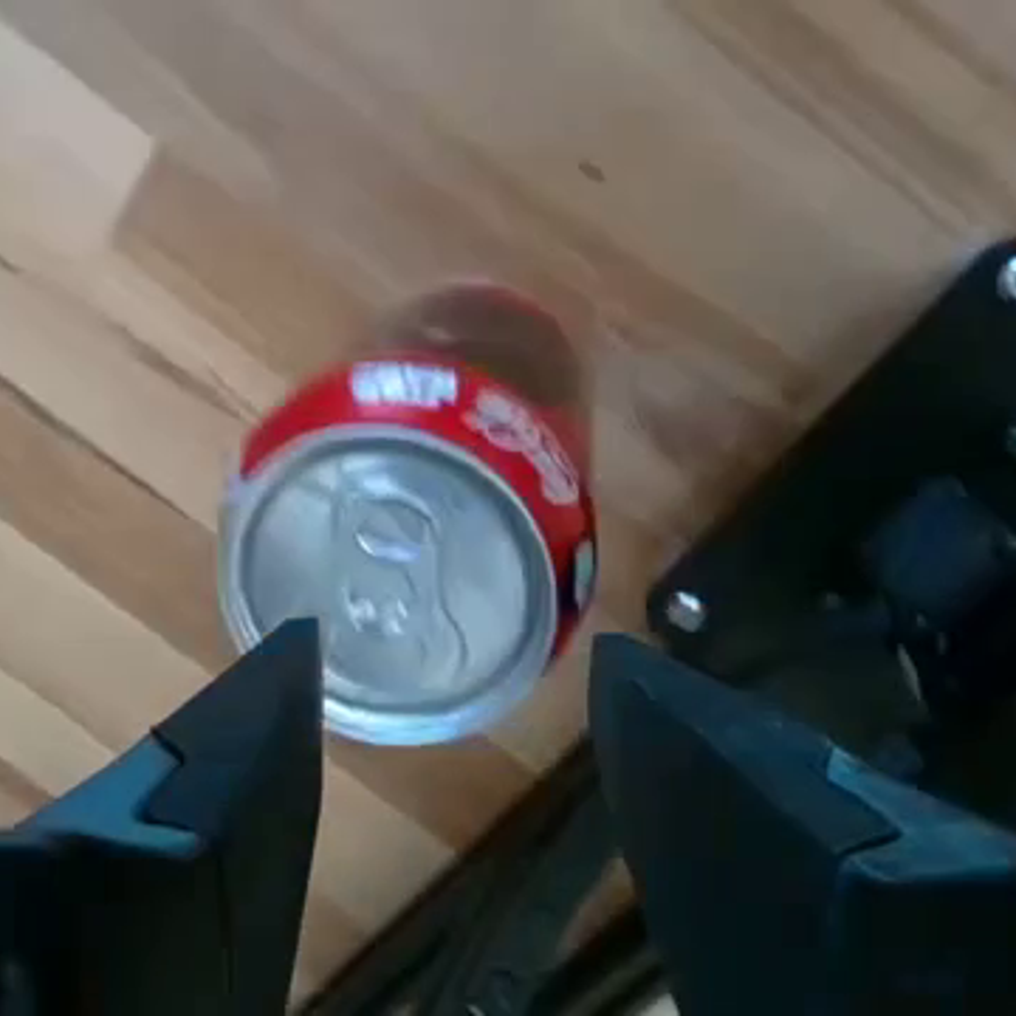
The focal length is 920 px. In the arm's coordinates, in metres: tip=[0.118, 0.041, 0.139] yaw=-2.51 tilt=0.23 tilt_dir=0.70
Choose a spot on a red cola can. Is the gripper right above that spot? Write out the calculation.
Red cola can: at (404, 551)
Where the gripper would land: (511, 559)
Offset right in the picture ≈ -0.016 m
Offset up in the picture ≈ 0.000 m
Picture right, in the arm's axes = (cos(yaw), sin(yaw)) = (cos(-2.51), sin(-2.51)) = (-0.807, -0.590)
Picture up, in the arm's axes = (-sin(yaw), cos(yaw)) = (0.590, -0.807)
Move = offset right * picture right + offset up * picture up = -0.016 * (-0.807, -0.590) + 0.000 * (0.590, -0.807) = (0.013, 0.009) m
Goal = tip + move = (0.118, 0.041) + (0.013, 0.009) = (0.131, 0.050) m
Length of the move = sqrt(0.013^2 + 0.009^2) = 0.016 m
Lined up (within 0.02 m)? 0.016 < 0.02, so yes
